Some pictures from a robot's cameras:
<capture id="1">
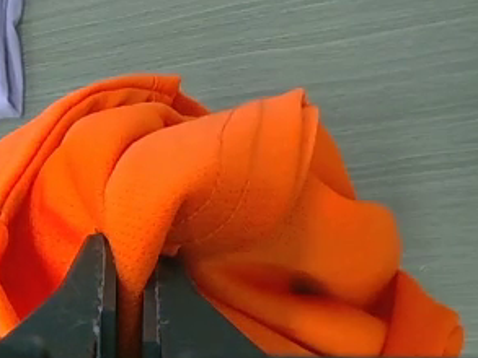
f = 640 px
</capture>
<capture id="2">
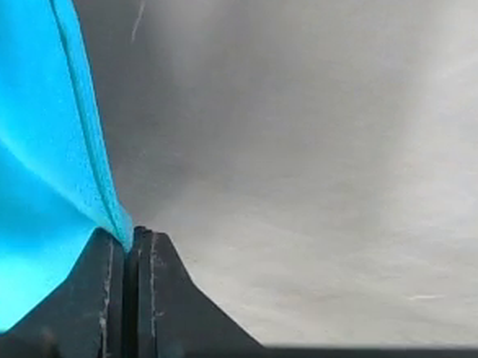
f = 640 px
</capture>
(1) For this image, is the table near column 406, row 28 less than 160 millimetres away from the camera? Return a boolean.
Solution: false
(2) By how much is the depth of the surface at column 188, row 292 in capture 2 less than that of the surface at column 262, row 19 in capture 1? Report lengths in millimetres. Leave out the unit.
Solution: 397
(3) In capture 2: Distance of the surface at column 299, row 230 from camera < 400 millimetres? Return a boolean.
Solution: true
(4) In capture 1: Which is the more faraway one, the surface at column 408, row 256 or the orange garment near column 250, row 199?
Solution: surface at column 408, row 256
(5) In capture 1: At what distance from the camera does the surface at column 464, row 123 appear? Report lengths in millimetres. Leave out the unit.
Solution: 453
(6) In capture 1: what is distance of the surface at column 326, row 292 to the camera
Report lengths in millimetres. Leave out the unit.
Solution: 165
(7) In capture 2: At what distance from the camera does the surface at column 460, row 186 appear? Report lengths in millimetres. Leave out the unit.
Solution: 223
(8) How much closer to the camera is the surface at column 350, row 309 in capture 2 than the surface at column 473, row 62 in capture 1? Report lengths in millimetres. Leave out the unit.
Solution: 224
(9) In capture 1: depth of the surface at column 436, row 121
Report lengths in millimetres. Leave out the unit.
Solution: 457
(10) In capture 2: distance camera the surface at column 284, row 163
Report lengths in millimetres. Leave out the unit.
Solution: 226
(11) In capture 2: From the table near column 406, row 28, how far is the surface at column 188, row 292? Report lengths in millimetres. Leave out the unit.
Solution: 141
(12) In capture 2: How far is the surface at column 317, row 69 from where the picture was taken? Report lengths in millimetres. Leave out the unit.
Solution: 217
